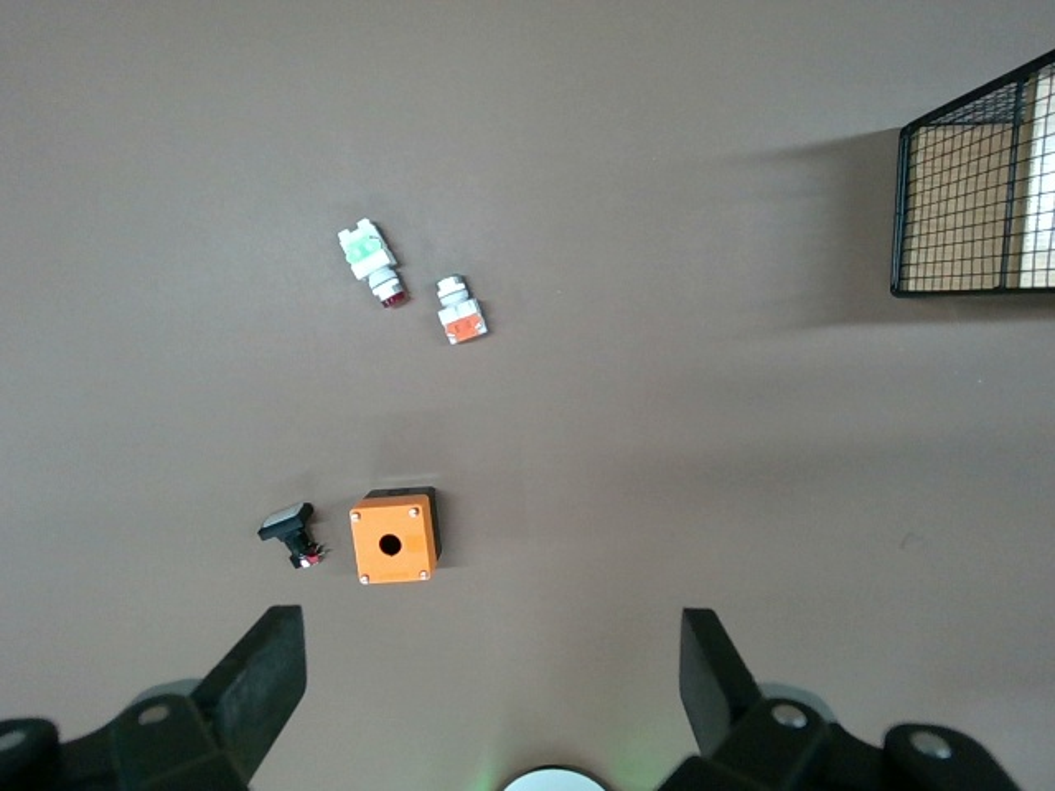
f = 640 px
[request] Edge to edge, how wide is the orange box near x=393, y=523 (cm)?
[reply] 8 cm
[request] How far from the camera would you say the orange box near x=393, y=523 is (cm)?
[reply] Approximately 61 cm.
